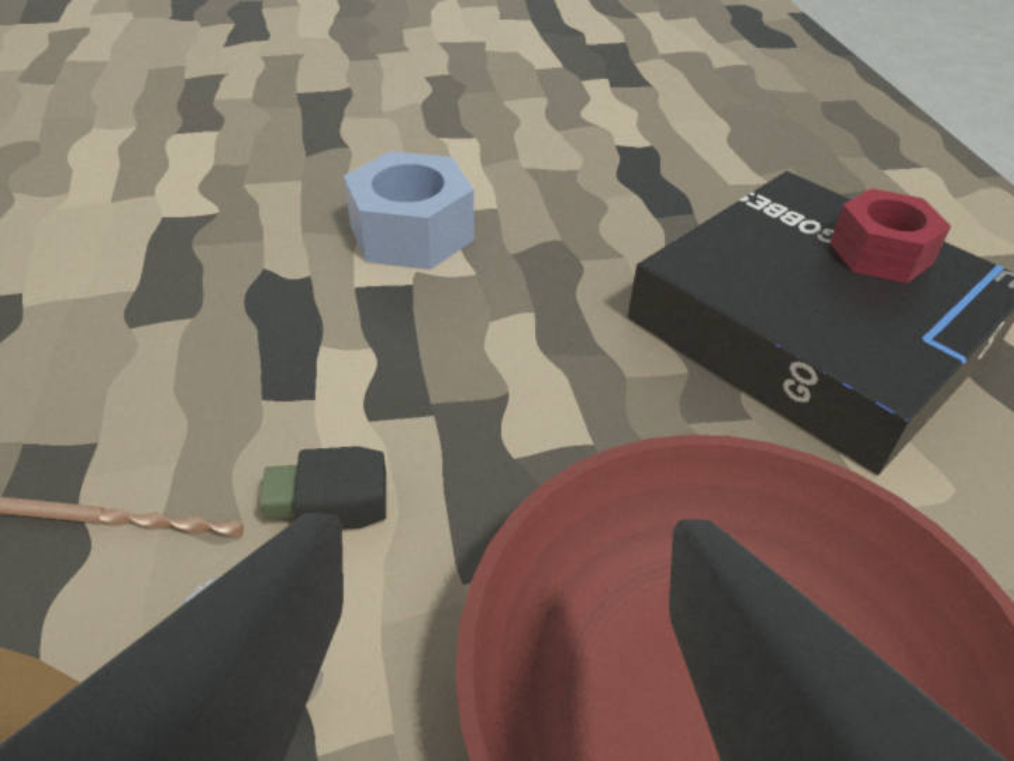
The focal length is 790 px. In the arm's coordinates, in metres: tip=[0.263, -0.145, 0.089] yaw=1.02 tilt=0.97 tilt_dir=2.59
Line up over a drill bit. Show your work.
Drill bit: at (114, 516)
Going straight down, the gripper lands at: (502, 669)
Offset right in the picture ≈ -0.093 m
Offset up in the picture ≈ 0.042 m
Picture right, in the arm's axes = (cos(yaw), sin(yaw)) = (cos(1.02), sin(1.02)) = (0.523, 0.852)
Picture up, in the arm's axes = (-sin(yaw), cos(yaw)) = (-0.852, 0.523)
Move = offset right · picture right + offset up · picture up = -0.093 · (0.523, 0.852) + 0.042 · (-0.852, 0.523) = (-0.084, -0.057) m
Target = tip + move = (0.263, -0.145) + (-0.084, -0.057) = (0.179, -0.202) m
Distance to move = √((-0.084)² + (-0.057)²) = 0.102 m
Lined up to begin with (within 0.02 m)? 0.102 ≥ 0.02, so no
